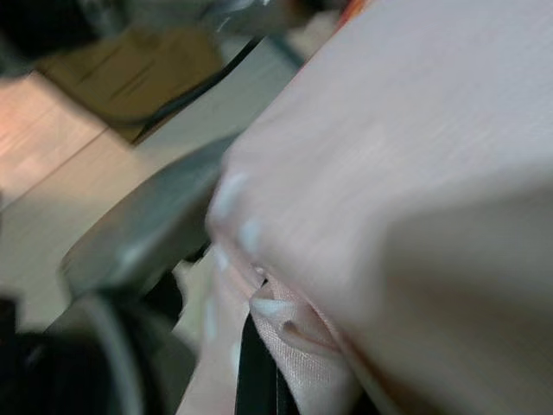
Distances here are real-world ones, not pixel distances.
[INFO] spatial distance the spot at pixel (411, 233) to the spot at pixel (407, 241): 2 mm
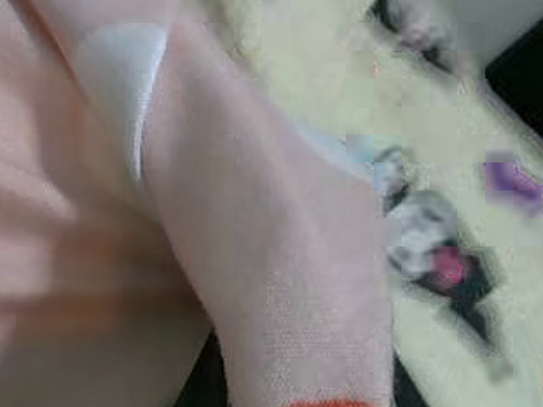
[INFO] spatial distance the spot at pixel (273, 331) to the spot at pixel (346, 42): 838 mm
